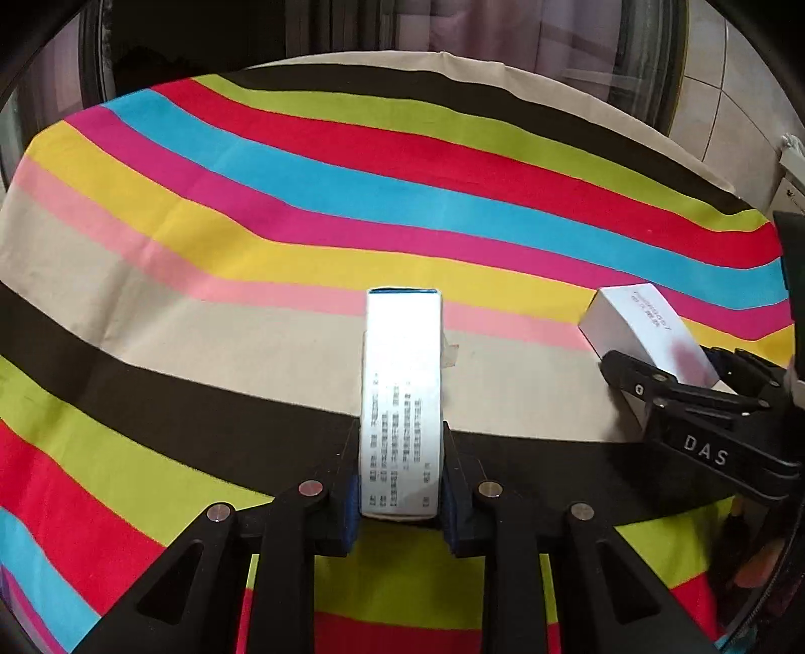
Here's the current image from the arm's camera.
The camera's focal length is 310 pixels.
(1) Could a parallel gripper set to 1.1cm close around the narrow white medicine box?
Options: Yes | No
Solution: No
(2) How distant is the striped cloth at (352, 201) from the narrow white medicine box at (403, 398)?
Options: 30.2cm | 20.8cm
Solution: 20.8cm
